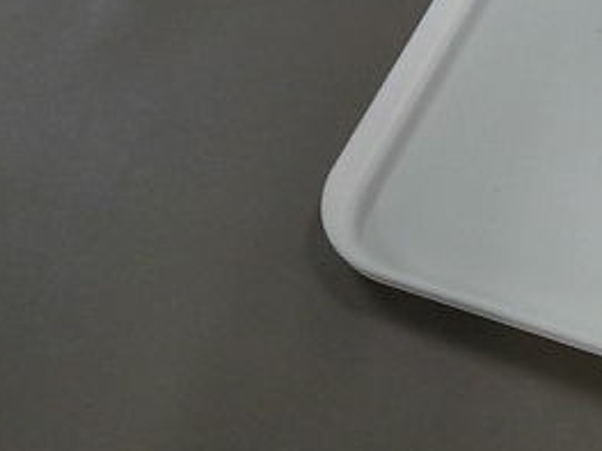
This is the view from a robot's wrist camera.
> What depth would a depth sensor at the camera report for pixel (163,227)?
[A] 0.395 meters
[B] 0.727 meters
[A]
> Pixel (431,408) is how far from pixel (520,42)?
[A] 0.151 meters
[B] 0.311 meters
[C] 0.073 meters
[A]
> Does pixel (468,321) appear deeper in the image than pixel (520,42)?
[A] Yes
[B] No
[B]
> Does pixel (227,218) lie farther from the camera than pixel (536,374)?
[A] Yes
[B] No
[A]
